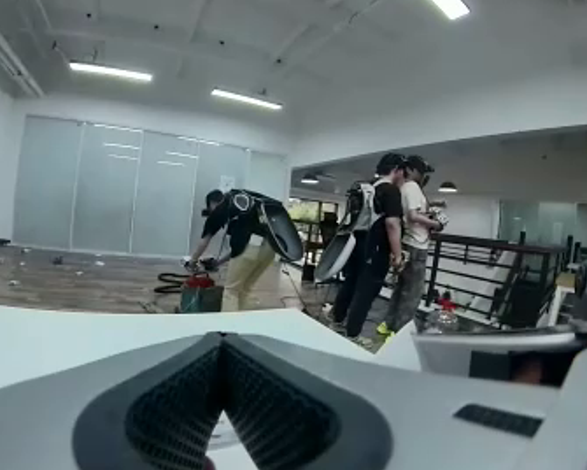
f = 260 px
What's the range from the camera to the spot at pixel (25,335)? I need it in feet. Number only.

1.1

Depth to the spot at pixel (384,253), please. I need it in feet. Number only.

7.4

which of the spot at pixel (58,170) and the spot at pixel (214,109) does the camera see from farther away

spot at pixel (214,109)

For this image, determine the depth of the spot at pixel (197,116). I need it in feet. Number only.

14.5

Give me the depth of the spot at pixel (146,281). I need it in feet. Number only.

9.6

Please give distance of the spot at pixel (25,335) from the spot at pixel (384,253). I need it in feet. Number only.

7.5

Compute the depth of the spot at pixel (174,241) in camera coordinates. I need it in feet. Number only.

14.6

